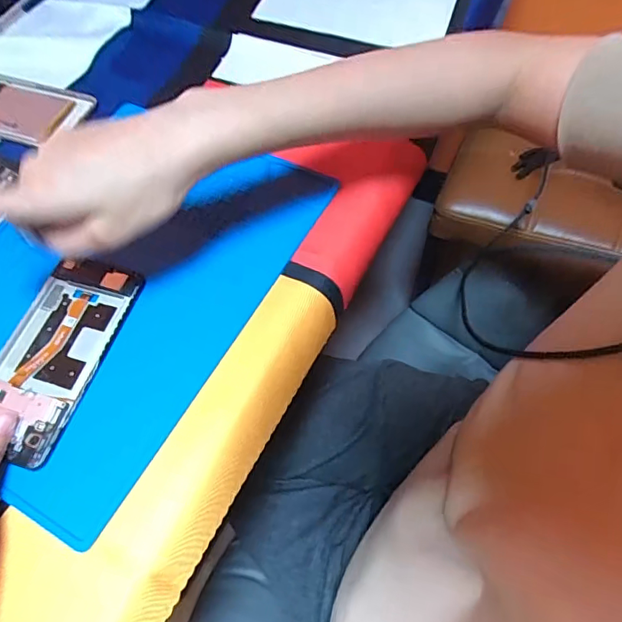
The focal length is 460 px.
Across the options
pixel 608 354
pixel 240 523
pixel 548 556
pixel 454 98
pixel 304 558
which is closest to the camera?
pixel 548 556

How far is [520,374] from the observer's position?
14.13 inches

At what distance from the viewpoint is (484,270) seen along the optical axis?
60.0cm

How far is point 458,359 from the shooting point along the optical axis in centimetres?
64.0

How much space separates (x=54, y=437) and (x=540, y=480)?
1.035ft

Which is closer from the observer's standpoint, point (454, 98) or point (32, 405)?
point (32, 405)

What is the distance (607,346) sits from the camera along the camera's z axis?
0.286 metres

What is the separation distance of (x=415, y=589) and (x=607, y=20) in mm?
860

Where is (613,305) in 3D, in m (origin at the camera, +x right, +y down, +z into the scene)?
(0.178, -0.002, 0.279)

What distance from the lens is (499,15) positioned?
66.9 cm

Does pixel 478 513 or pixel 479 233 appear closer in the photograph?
pixel 478 513

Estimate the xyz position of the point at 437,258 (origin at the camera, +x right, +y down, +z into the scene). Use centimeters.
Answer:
(23.4, -9.3, 87.5)

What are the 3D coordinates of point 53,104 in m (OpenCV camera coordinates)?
(-0.247, -0.195, 0.455)

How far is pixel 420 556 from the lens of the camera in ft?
1.184

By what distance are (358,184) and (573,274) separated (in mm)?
302

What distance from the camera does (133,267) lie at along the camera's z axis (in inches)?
13.69

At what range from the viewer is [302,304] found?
0.344m

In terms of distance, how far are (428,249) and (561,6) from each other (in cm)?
39.4

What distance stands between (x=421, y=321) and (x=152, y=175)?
1.597 feet

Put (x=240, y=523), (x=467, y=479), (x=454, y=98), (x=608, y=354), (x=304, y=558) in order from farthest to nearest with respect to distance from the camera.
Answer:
(x=240, y=523)
(x=304, y=558)
(x=467, y=479)
(x=454, y=98)
(x=608, y=354)

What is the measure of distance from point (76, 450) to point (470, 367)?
0.509 m

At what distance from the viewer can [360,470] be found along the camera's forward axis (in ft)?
1.566

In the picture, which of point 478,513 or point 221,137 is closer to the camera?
point 221,137
